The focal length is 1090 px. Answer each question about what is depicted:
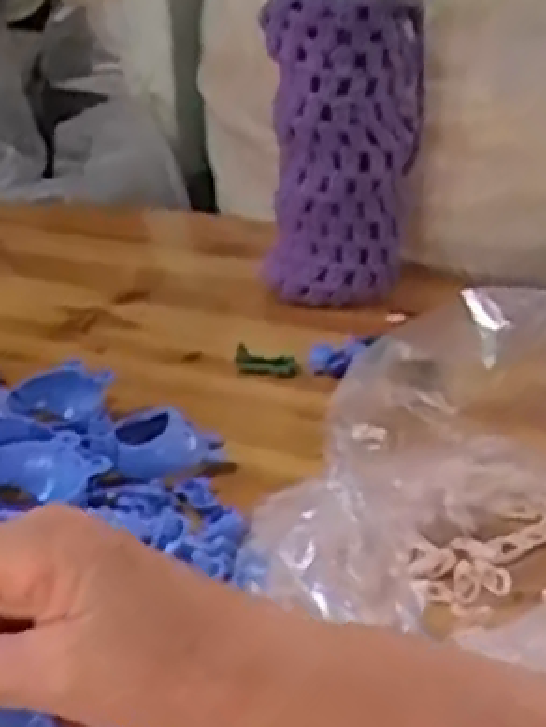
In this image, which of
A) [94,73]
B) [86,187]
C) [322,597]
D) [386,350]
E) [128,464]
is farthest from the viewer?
[94,73]

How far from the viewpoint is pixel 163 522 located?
483 mm

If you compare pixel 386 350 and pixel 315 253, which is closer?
pixel 386 350

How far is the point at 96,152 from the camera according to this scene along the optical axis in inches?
48.52

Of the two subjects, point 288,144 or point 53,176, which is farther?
point 53,176

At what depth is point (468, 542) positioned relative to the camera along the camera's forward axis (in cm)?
51.4

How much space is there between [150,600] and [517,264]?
0.660m

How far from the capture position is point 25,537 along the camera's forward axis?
286mm

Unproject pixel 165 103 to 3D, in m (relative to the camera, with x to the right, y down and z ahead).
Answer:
(-0.133, -0.317, 1.376)

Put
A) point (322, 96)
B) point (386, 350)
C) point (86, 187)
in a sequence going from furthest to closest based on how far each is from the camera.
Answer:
point (86, 187)
point (322, 96)
point (386, 350)

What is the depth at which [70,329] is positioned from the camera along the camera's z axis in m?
0.799

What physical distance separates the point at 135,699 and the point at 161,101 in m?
1.176

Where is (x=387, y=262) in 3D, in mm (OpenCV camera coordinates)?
(82, -71, 797)

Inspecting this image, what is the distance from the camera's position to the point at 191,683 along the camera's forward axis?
27.5cm

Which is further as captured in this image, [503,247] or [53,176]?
[53,176]

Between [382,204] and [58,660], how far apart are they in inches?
21.59

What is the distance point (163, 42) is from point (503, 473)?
95.9cm

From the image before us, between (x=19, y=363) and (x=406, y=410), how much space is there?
1.221ft

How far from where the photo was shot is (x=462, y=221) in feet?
2.854

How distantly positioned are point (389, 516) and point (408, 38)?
1.223 ft

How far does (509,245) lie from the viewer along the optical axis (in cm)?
86.6

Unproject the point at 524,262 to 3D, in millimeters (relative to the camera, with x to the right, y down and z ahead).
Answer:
(197, -78, 879)

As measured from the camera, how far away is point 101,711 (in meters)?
0.275
